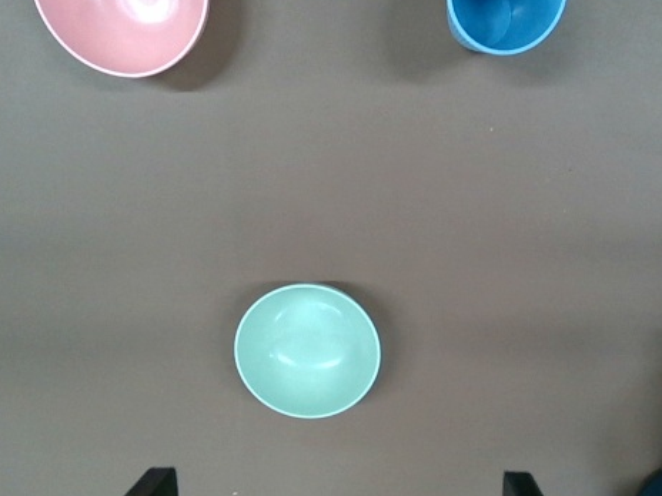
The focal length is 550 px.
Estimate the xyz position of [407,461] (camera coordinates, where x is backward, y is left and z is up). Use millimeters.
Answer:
(-590, -84, -235)

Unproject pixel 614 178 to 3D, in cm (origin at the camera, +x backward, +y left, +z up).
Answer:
(-50.1, -26.6, 6.5)

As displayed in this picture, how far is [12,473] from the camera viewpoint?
628mm

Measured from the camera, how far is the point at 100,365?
1.930ft

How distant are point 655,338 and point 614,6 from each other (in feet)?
1.057

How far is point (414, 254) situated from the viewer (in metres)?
0.534

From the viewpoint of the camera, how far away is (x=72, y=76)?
520 mm

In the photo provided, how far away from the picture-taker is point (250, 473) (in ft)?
1.992

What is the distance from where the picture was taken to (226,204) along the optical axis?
21.15 inches

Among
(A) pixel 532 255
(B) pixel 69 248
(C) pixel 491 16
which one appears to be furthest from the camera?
(B) pixel 69 248

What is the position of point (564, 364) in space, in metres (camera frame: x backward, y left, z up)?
(-0.549, -0.243, -0.121)

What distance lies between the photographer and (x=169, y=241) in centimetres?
55.0

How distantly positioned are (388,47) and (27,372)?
1.604ft

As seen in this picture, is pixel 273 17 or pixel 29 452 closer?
pixel 273 17

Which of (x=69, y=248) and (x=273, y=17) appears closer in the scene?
(x=273, y=17)

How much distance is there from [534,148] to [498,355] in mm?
210

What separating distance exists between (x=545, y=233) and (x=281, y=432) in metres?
0.345

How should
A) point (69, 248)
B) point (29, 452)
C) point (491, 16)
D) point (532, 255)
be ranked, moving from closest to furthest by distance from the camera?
1. point (491, 16)
2. point (532, 255)
3. point (69, 248)
4. point (29, 452)

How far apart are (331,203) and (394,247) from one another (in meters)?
0.074

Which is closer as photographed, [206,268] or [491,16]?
[491,16]

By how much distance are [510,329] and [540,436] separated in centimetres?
13.3

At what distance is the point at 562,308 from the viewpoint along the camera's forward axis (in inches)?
21.04

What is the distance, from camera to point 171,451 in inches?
23.91
